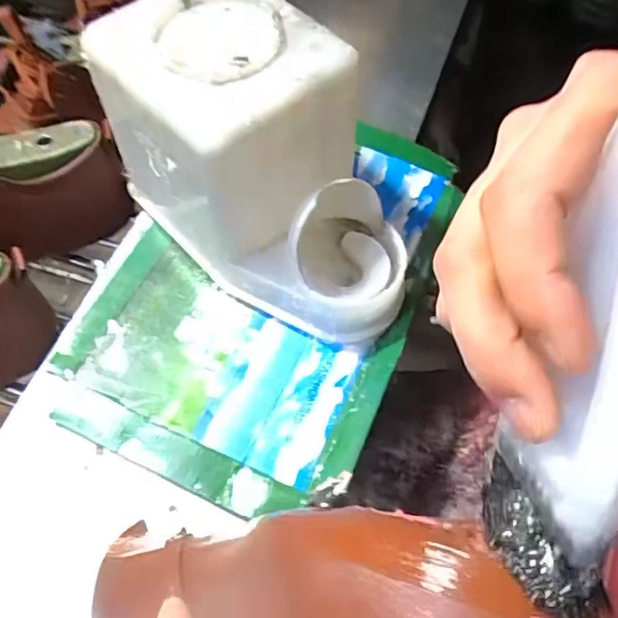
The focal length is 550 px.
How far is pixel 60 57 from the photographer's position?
490 millimetres

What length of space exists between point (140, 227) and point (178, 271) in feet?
0.19

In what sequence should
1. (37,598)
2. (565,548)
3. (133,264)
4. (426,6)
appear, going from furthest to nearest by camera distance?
(426,6), (133,264), (37,598), (565,548)

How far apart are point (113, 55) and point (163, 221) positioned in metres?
0.15

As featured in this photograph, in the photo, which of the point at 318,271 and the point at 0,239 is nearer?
the point at 318,271

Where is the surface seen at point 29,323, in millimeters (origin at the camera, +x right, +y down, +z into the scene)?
(-222, 12, 435)

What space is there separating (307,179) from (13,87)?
0.36m

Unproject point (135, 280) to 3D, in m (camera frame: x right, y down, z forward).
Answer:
(-0.143, -0.024, 0.454)

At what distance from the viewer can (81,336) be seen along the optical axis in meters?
0.43

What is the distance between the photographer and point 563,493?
14.9cm

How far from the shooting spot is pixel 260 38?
34.4 centimetres

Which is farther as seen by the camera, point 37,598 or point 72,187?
point 72,187

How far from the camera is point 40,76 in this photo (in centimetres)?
48.5

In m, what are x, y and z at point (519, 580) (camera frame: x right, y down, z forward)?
(0.058, 0.075, 0.151)

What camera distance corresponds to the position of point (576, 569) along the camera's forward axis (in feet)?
0.48

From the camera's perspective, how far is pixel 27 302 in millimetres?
425

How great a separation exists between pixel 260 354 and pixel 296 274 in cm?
7.8

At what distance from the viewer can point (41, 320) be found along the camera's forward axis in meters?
0.45

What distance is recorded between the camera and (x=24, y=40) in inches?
18.36

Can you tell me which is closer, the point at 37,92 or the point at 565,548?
the point at 565,548

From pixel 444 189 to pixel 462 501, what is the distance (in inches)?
10.97

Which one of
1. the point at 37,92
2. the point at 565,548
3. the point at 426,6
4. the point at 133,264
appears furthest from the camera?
the point at 426,6

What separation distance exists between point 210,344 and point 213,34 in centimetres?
21.9
